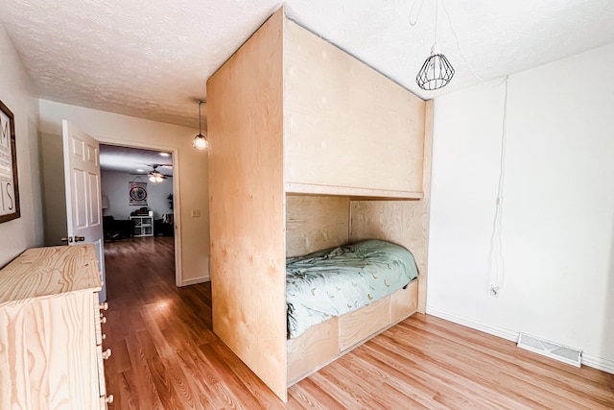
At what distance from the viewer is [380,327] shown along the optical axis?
2271 millimetres

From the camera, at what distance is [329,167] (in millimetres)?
1650

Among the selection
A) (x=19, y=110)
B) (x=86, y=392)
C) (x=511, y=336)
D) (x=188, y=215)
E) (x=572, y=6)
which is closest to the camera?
(x=86, y=392)

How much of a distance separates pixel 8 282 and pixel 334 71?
1.99 m

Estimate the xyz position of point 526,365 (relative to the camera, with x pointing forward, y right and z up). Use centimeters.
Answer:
(183, 164, -120)

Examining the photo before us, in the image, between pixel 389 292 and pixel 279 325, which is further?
pixel 389 292

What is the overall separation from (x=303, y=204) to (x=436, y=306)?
5.99 ft

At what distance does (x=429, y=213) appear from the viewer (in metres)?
2.64

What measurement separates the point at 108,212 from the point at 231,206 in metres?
9.03

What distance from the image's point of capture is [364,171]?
6.31 ft

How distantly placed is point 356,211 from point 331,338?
184cm

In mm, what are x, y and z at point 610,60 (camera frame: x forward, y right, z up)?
(1721, 2133, 1011)

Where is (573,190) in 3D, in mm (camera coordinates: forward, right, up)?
(1864, 2026, 110)

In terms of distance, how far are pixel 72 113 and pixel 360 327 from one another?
3776 millimetres

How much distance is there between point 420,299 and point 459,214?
3.33ft

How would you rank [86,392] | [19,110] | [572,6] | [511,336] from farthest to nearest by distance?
1. [511,336]
2. [19,110]
3. [572,6]
4. [86,392]

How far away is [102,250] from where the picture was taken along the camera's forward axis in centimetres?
277

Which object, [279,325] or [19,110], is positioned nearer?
[279,325]

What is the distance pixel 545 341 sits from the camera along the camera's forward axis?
2.00 meters

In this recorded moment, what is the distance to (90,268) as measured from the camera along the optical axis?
1.20m

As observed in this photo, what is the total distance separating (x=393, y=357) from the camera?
1.92 m

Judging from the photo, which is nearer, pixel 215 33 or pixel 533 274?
pixel 215 33

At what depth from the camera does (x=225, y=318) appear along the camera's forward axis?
206cm
